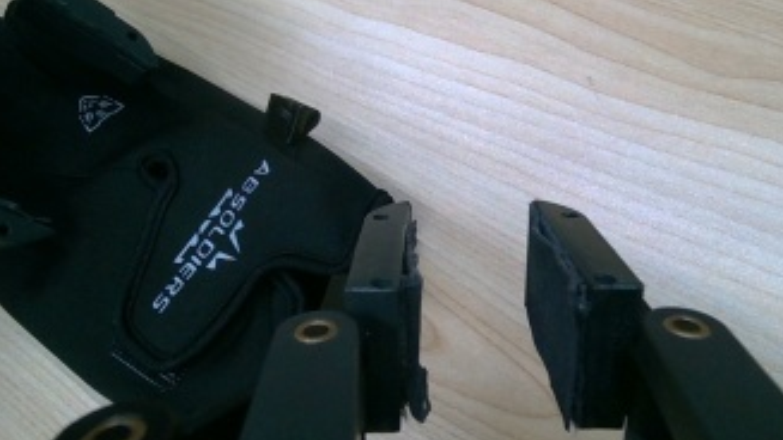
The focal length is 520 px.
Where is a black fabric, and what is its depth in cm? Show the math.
Location: (204, 214)
Opposite edges: (30, 328), (188, 74)
Size in the image = sqrt((188 - 30)^2 + (328 - 74)^2) = 299 px
True size: about 10.0 cm
Depth = focal length * true size / size in the image = 520 * 10.0 / 299 = 17.4 cm
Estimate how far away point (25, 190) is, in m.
0.18
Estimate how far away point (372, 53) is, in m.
0.20
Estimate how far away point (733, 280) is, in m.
0.15
